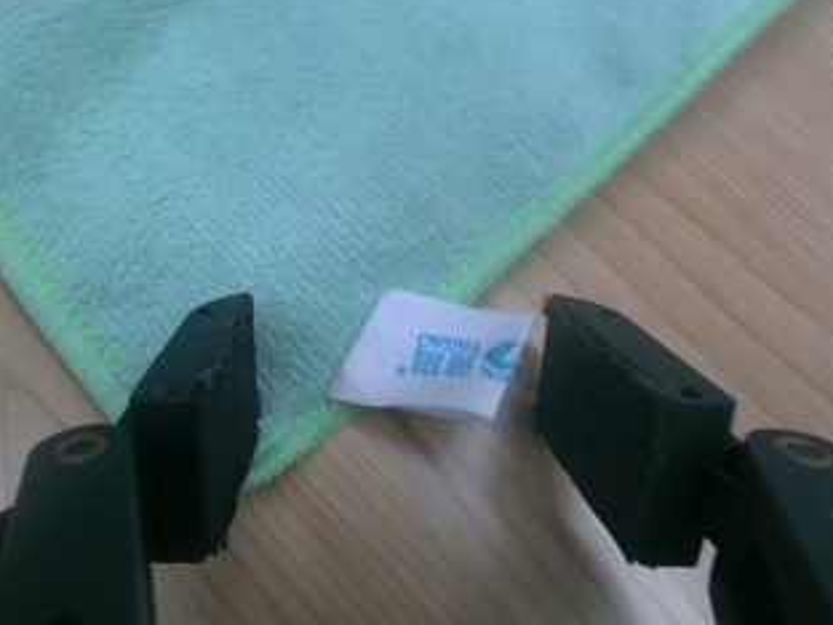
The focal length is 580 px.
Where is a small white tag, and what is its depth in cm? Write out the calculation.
Location: (433, 353)
Endpoints: (357, 343), (511, 372)
Size in the image = sqrt((511 - 357)^2 + (372 - 343)^2) = 157 px
Real size ≈ 2.5 cm
Distance from the camera = focal length * real size / size in the image = 580 * 2.5 / 157 = 9.2 cm
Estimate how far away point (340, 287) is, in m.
0.100
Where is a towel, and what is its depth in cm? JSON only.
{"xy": [313, 145], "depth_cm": 11.4}
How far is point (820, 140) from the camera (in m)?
0.129
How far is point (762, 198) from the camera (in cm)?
12.3
